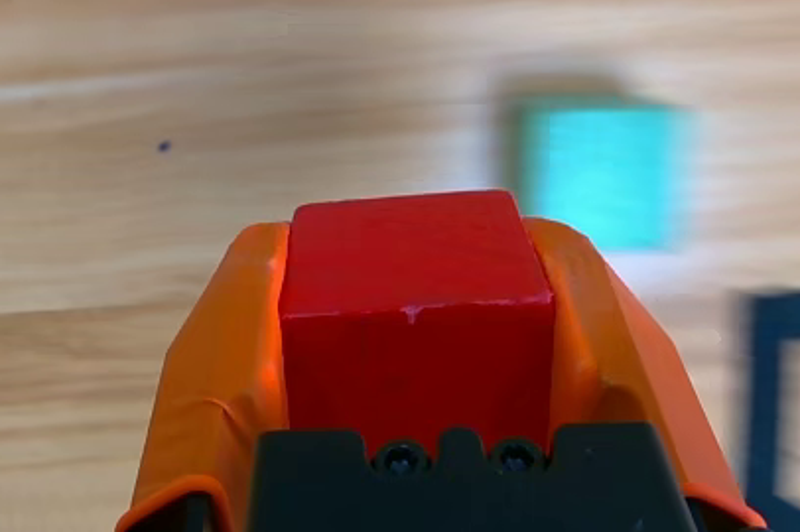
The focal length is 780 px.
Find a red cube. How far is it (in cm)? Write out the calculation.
Location: (414, 316)
Endpoints: (283, 328), (557, 318)
Size in the image = sqrt((557 - 283)^2 + (328 - 318)^2) = 274 px
Physical size ≈ 4.0 cm
Distance from the camera = focal length * physical size / size in the image = 780 * 4.0 / 274 = 11.4 cm
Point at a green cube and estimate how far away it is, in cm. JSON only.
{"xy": [598, 176], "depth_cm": 21.3}
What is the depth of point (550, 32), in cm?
24.3
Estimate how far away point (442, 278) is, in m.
0.117
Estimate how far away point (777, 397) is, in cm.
27.0
